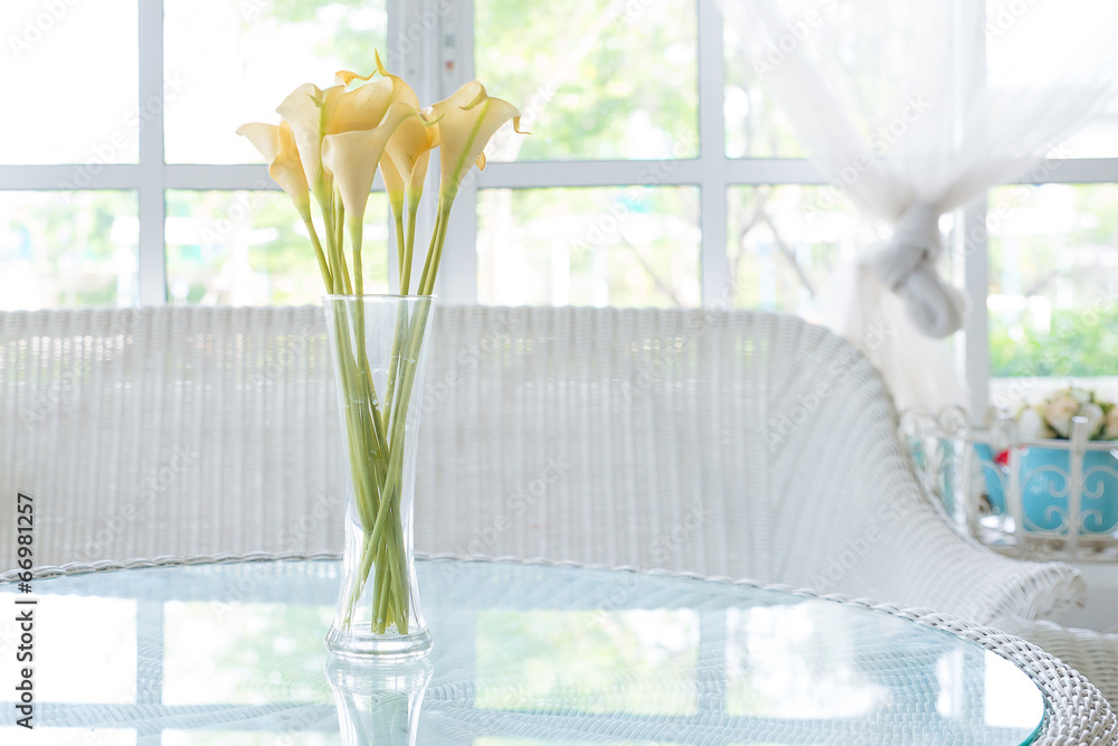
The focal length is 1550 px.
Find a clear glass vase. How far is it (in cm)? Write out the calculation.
Pixel: (379, 470)
Edges: (379, 295), (379, 654)
Apparent span = 654 - 295 = 359 px
Real span ~ 26.8 cm
Depth = focal length * real span / apparent span = 1550 * 26.8 / 359 = 115.7 cm
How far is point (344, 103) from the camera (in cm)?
111.4
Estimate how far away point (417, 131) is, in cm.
115.4
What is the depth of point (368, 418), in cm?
115.7
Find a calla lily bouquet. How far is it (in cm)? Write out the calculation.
Pixel: (340, 192)
Edges: (380, 63), (380, 631)
Apparent span = 631 - 63 = 568 px
Real span ~ 42.4 cm
Depth = focal length * real span / apparent span = 1550 * 42.4 / 568 = 115.7 cm
